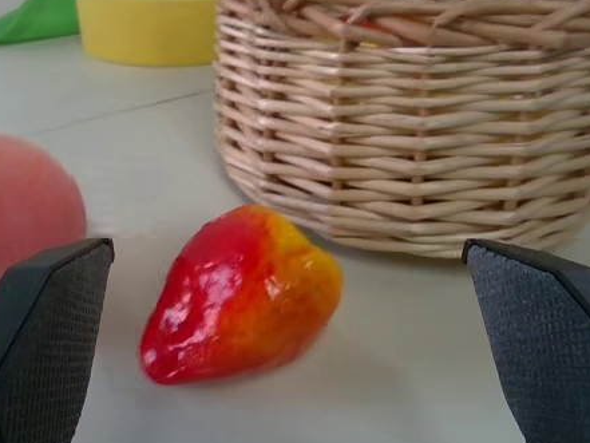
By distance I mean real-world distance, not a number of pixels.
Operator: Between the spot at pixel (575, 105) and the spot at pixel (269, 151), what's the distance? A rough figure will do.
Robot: Best guess: 5 in.
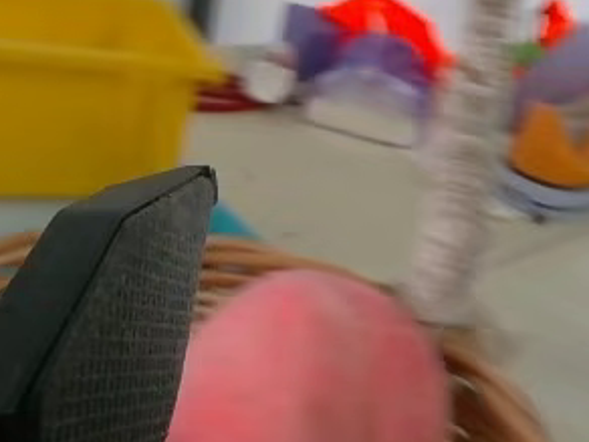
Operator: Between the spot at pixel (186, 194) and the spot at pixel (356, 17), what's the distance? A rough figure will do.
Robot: Best guess: 26 in.
